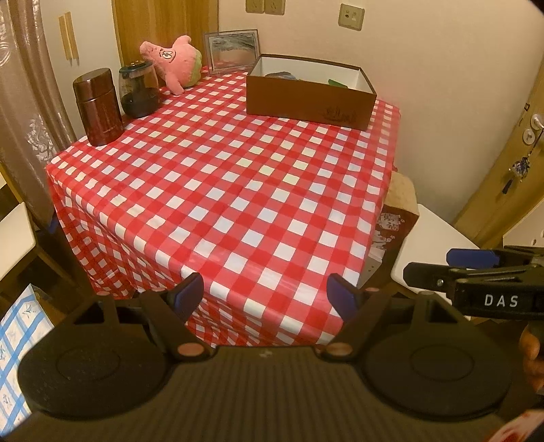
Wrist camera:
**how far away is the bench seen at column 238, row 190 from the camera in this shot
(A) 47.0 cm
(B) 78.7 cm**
A

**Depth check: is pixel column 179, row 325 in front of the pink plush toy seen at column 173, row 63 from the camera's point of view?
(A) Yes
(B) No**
A

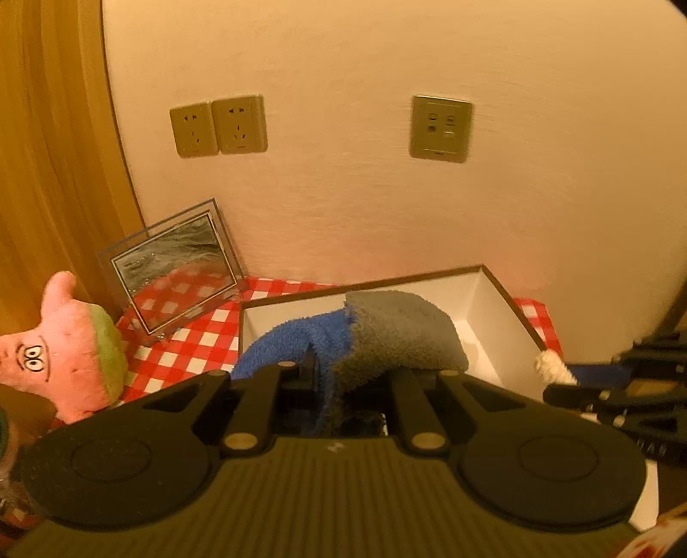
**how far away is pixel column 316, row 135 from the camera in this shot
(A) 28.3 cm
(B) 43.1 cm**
B

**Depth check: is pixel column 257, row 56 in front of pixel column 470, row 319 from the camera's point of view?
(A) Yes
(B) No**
A

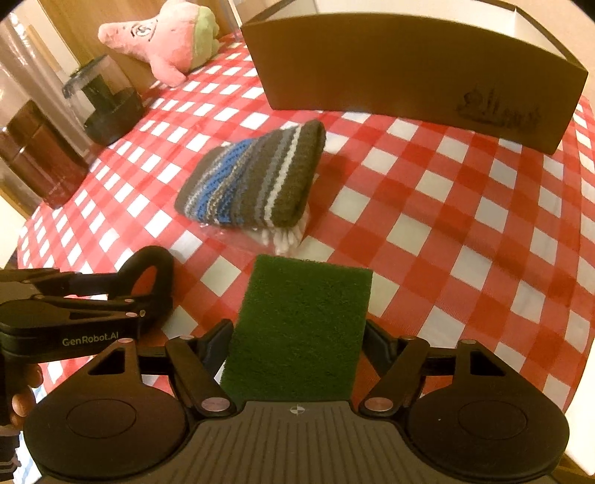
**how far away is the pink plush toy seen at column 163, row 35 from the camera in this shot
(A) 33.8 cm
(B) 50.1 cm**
A

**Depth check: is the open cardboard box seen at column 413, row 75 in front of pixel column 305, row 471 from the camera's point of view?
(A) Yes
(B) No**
B

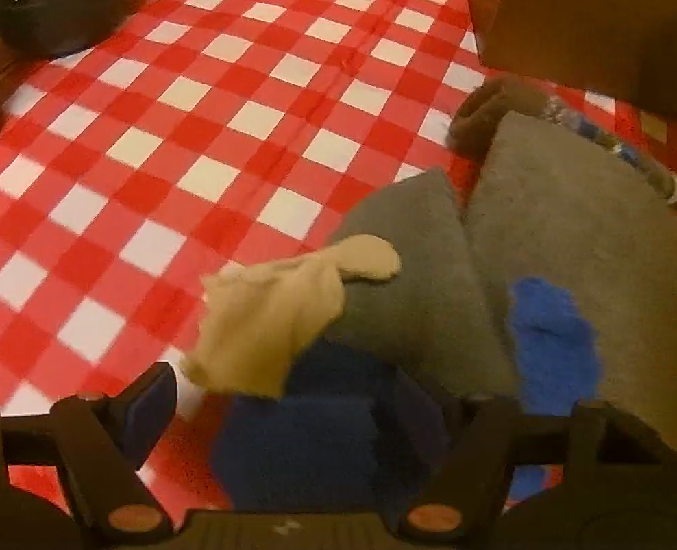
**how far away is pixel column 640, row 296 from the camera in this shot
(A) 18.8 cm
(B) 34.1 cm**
A

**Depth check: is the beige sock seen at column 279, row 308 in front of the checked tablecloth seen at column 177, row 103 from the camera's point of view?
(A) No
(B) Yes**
B

